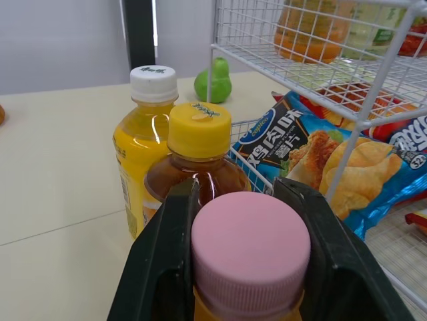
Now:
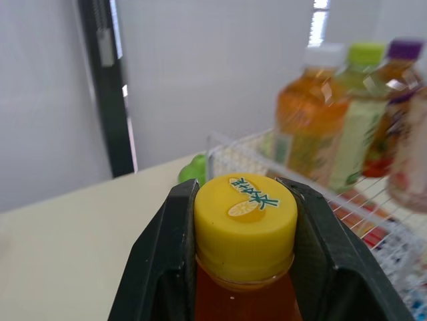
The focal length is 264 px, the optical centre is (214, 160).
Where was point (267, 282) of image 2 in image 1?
on the gripper
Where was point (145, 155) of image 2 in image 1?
hidden
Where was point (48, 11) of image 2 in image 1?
out of view
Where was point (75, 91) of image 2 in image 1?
out of view
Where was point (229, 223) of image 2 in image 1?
moved
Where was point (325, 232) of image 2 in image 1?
on the gripper
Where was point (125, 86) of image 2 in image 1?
out of view
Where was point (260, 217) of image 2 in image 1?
moved
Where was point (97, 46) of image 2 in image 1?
out of view
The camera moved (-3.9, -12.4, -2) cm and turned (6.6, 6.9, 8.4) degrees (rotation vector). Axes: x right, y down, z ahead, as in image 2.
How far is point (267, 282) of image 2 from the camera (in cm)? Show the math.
Match in image 1: it moves with the camera, so can't triangulate
Depth ≈ 7.3 cm
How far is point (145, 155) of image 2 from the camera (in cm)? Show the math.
Match in image 1: hidden, so can't triangulate
Depth ≈ 77.6 cm
